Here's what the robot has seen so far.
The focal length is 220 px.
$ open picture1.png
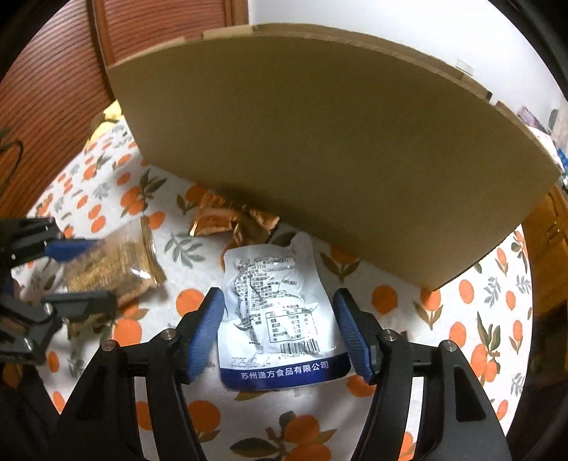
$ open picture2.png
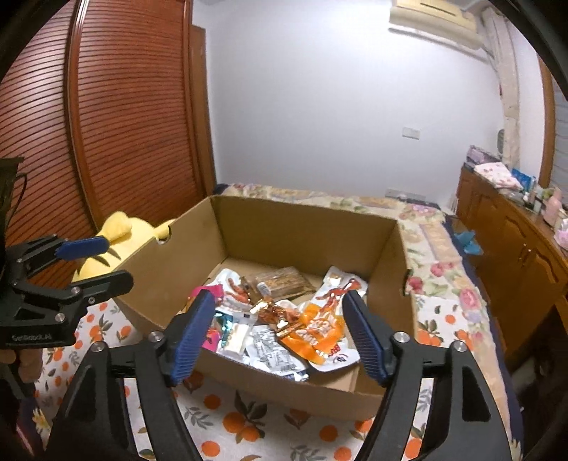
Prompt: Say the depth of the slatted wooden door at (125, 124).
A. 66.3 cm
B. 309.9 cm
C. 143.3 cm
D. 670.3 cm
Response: A

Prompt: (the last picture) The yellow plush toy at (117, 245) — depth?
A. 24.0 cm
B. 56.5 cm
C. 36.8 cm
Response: B

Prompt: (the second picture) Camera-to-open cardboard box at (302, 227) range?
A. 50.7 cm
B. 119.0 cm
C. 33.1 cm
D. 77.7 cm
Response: C

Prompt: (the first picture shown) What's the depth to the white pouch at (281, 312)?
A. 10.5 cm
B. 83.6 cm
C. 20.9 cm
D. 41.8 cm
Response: A

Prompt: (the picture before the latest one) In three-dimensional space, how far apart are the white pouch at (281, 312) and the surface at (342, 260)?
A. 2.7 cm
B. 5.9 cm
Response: B

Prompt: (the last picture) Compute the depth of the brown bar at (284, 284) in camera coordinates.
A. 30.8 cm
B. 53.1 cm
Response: A

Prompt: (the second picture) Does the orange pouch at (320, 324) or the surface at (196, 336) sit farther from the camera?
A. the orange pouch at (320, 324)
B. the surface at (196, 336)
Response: A

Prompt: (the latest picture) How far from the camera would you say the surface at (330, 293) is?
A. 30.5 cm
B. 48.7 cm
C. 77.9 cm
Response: A

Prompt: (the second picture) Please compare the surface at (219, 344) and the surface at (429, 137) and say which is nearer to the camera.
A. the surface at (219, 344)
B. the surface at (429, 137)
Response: A

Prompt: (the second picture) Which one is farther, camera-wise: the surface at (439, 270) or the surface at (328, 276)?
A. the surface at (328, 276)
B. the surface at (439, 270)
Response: B

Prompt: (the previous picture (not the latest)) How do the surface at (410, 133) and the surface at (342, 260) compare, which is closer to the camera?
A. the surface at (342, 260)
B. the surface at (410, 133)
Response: B

